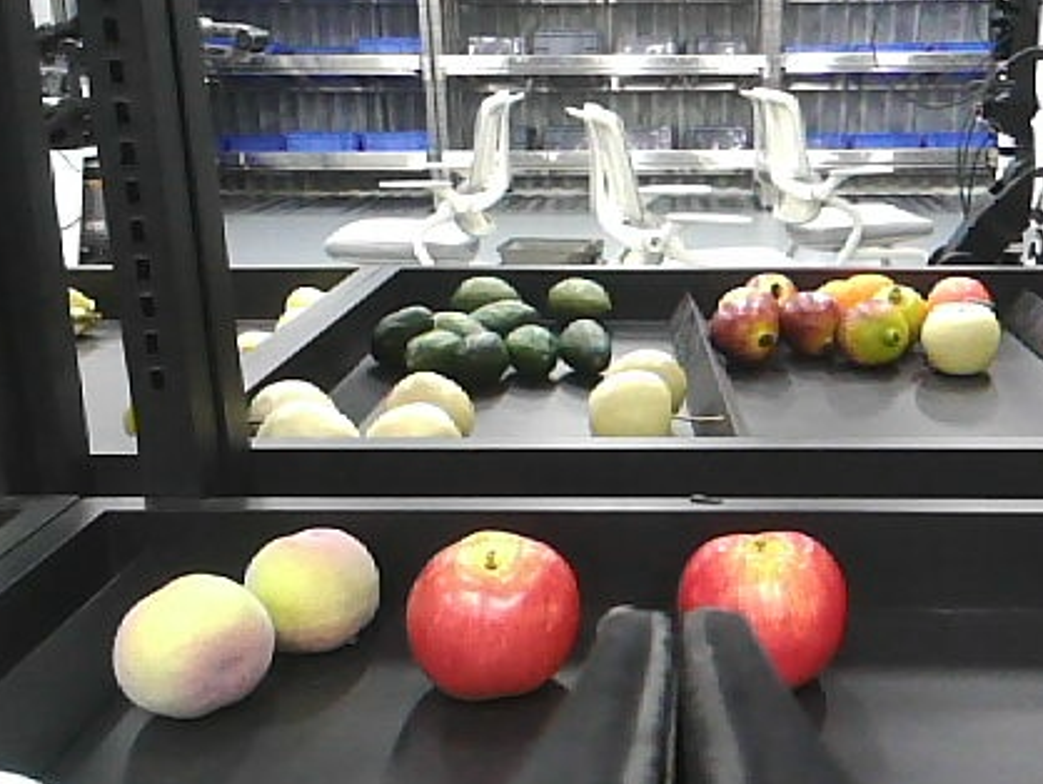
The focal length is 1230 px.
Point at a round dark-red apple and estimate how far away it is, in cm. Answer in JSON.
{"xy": [782, 580], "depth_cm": 68.8}
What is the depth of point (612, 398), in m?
1.049
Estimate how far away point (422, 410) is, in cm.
98.9
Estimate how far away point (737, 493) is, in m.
0.913
